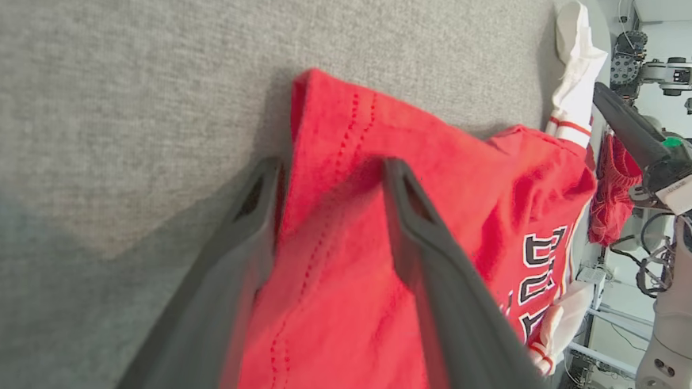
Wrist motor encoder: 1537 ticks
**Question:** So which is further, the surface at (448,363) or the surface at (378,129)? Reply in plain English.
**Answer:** The surface at (378,129) is further away.

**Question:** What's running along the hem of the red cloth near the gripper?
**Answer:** Lines of stitching

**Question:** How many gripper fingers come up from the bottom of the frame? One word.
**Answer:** Two

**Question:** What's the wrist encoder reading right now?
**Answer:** 1537 ticks

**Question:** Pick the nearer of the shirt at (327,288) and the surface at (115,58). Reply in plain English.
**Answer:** The surface at (115,58) is closest.

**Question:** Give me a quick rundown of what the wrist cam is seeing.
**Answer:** The gripper's two dark fingers are over a red jersey lying on a grey fabric surface. Another robot arm and some cables are visible along the right side, with more red fabric beyond the table edge.

